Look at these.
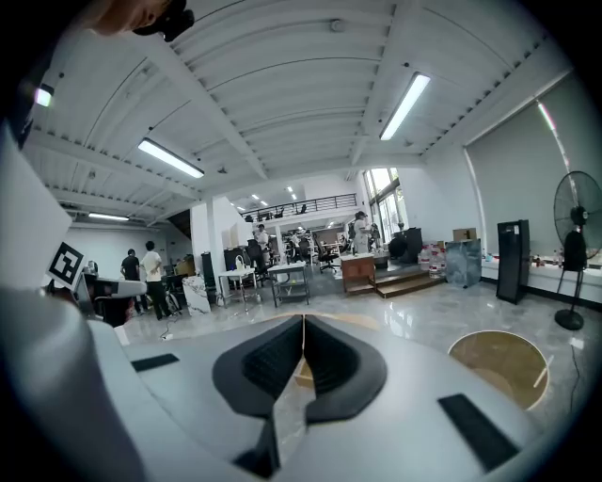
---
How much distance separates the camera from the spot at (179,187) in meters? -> 2.53
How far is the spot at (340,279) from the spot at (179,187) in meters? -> 4.20
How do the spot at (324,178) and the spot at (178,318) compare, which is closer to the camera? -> spot at (178,318)
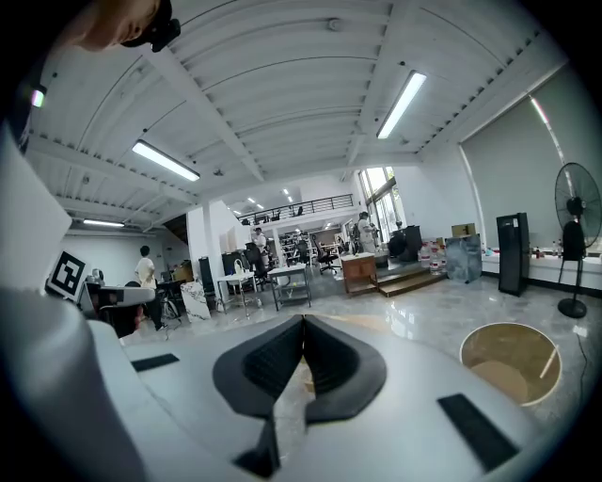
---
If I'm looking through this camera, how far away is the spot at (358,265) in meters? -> 2.54
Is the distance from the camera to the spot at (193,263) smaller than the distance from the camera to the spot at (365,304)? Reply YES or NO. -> NO.
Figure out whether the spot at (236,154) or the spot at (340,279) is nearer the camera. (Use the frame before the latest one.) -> spot at (236,154)
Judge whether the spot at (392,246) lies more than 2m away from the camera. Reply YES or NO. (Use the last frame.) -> YES.
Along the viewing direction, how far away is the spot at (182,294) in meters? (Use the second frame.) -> 2.31
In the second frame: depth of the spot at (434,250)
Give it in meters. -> 2.33
